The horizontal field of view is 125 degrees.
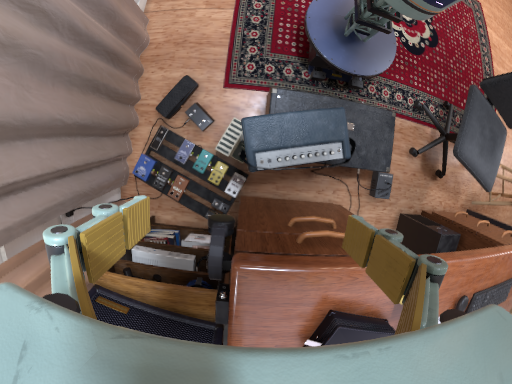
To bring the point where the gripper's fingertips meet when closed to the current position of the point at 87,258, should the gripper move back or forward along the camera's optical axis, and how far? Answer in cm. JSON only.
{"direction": "back", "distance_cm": 9.7}

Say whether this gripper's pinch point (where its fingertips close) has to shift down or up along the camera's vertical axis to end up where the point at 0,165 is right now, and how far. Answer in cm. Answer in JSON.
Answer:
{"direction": "up", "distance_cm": 9.3}

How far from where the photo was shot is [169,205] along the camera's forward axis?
1259 millimetres

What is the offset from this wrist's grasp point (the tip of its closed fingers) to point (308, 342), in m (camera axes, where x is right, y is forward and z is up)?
(0.134, 0.282, -0.340)

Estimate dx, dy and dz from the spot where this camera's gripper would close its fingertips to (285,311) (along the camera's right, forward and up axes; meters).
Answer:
(0.078, 0.322, -0.266)

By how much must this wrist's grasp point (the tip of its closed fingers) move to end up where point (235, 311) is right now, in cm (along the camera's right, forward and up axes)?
(-4.4, 31.7, -26.2)

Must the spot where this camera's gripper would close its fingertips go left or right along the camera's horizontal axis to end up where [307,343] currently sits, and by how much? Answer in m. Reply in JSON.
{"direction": "right", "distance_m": 0.132}

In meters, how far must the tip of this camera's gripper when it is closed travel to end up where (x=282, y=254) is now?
0.40

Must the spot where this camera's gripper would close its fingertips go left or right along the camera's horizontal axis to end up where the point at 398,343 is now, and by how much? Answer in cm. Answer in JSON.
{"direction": "right", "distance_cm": 2.9}

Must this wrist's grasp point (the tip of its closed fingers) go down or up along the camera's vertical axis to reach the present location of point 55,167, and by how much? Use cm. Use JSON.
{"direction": "up", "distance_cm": 10.5}

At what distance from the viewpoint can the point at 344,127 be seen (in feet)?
2.51

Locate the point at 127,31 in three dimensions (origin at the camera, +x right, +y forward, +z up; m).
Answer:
(-0.618, 0.820, 0.772)

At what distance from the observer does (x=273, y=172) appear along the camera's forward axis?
1.25m

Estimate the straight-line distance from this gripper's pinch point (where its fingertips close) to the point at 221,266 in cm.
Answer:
44.4

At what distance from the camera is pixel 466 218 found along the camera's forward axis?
1113mm

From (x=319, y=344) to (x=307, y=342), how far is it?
32 mm

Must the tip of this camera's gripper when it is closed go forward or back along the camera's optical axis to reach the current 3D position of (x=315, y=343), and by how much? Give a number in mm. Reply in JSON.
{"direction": "forward", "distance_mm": 281}

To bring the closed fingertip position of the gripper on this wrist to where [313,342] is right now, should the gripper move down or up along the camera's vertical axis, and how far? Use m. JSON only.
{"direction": "down", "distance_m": 0.341}
